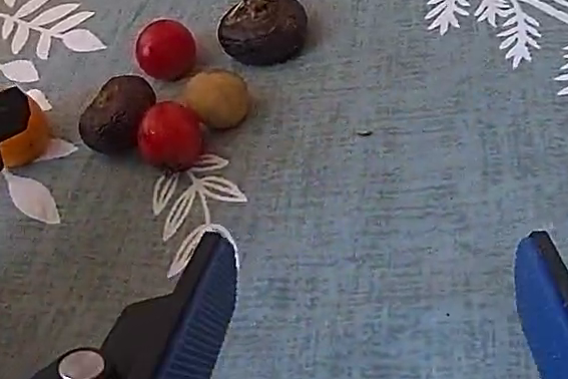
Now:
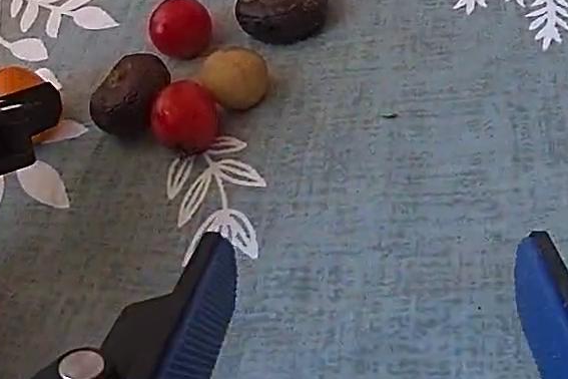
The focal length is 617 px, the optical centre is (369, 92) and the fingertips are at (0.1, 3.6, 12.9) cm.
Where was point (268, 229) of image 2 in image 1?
[249, 242]
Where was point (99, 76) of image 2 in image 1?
[88, 97]
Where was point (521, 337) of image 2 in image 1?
[507, 339]
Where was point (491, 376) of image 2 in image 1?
out of view
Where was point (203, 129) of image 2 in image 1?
[187, 148]
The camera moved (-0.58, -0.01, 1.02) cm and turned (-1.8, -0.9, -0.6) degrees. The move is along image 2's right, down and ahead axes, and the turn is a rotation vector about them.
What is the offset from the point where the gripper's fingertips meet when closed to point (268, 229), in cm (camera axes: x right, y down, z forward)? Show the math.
Match in image 1: (249, 242)
Lens distortion: too large to triangulate
Depth ≈ 20.2 cm
Right of the camera = (x − centre x) × depth / focal length = (268 − 369) × 20.2 / 617 = -3.3 cm
Down from the camera = (y − centre y) × depth / focal length = (229 − 92) × 20.2 / 617 = 4.5 cm
Offset = (right, down, depth) − fingertips = (-3.3, 4.5, 20.2) − (0.1, 3.6, 12.9) = (-3.4, 0.9, 7.3) cm
Between the fingers? no
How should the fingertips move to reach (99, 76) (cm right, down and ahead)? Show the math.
Match in image 1: (88, 97)
Lens distortion: too large to triangulate
Depth ≈ 28.2 cm
Right of the camera ≈ -13.2 cm
Down from the camera ≈ -0.8 cm
Offset = (right, down, depth) − fingertips = (-13.2, -0.8, 28.2) − (0.1, 3.6, 12.9) = (-13.3, -4.4, 15.3) cm
Between the fingers? no
